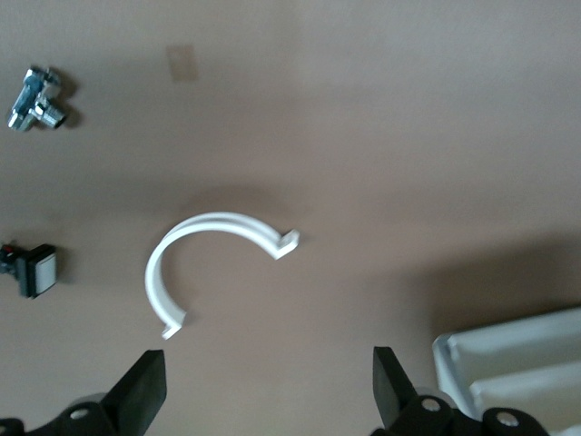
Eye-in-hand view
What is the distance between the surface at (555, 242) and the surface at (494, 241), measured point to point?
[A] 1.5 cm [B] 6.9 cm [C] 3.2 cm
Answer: [B] 6.9 cm
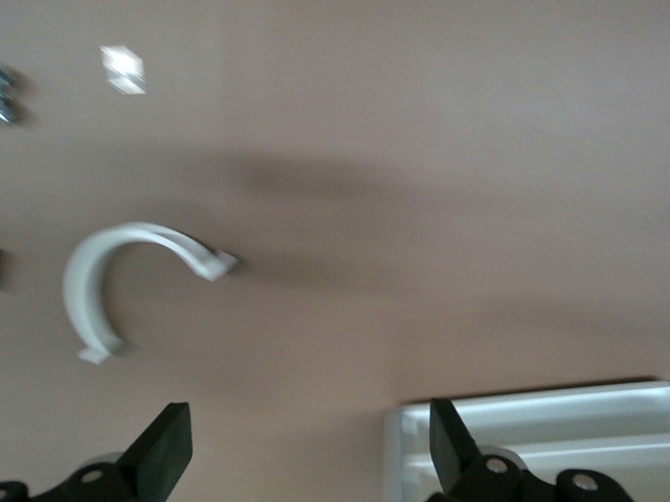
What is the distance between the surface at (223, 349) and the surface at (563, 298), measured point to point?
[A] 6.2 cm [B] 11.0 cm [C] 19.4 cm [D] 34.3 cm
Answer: [D] 34.3 cm
